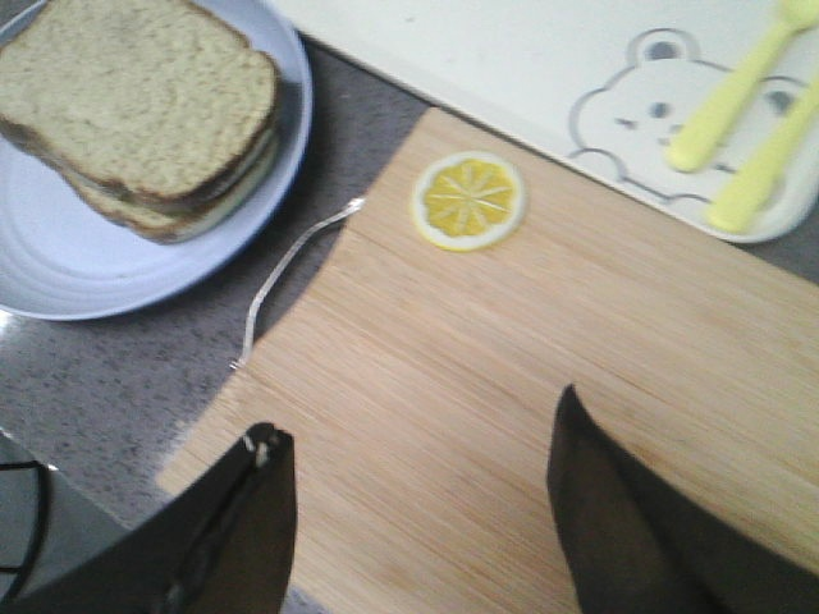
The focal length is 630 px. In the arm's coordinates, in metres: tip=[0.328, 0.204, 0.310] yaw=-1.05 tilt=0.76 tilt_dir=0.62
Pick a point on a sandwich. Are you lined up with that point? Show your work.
Sandwich: at (143, 99)
Spot straight below the gripper: (461, 519)
Offset right in the image ≈ -0.148 m
Offset up in the image ≈ 0.202 m
Image right, in the arm's axes = (cos(yaw), sin(yaw)) = (cos(-1.05), sin(-1.05)) = (0.498, -0.867)
Image up, in the arm's axes = (-sin(yaw), cos(yaw)) = (0.867, 0.498)
Move = offset right × image right + offset up × image up = -0.148 × (0.498, -0.867) + 0.202 × (0.867, 0.498) = (0.101, 0.229) m
Target = tip + move = (0.328, 0.204) + (0.101, 0.229) = (0.429, 0.433) m
Length of the move = √(0.101² + 0.229²) = 0.250 m
Lined up (within 0.02 m)? 0.250 ≥ 0.02, so no
